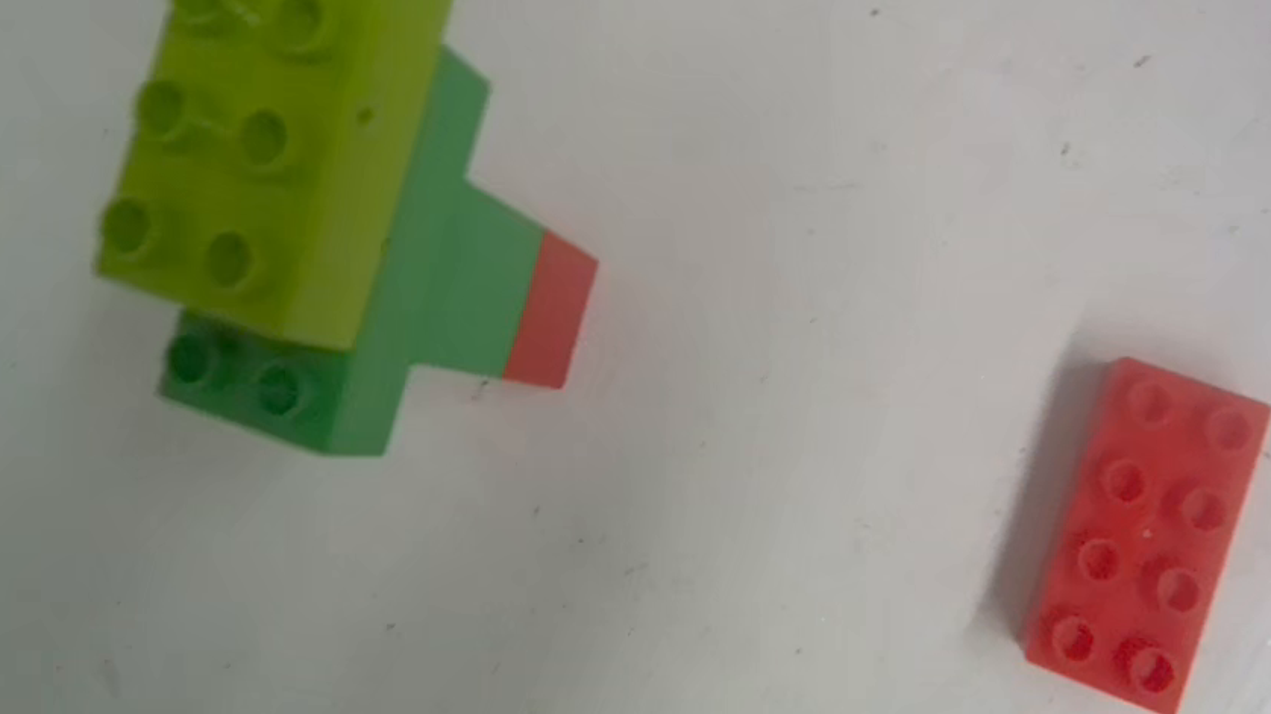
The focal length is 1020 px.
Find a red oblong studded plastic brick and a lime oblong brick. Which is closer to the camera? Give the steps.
Red oblong studded plastic brick: pixel (1179, 437), depth: about 21.3 cm
Lime oblong brick: pixel (278, 108), depth: about 14.0 cm
Compare the depths: 14.0 < 21.3
Closer to the camera: lime oblong brick
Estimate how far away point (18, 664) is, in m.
0.27
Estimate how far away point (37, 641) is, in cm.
27.3
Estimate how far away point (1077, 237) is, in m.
0.24
